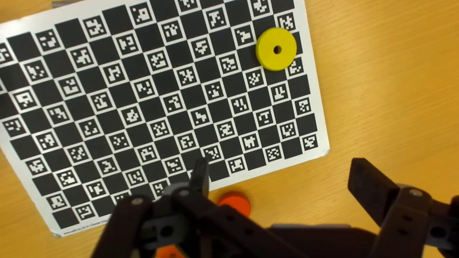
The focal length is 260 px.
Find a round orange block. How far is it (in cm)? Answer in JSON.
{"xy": [233, 199], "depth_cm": 27.6}
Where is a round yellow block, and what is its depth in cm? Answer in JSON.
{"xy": [276, 43], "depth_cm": 23.1}
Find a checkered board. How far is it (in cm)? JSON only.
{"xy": [139, 92], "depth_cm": 23.9}
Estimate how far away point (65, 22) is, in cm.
21.6
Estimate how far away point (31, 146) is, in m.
0.241
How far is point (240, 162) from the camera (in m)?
0.270
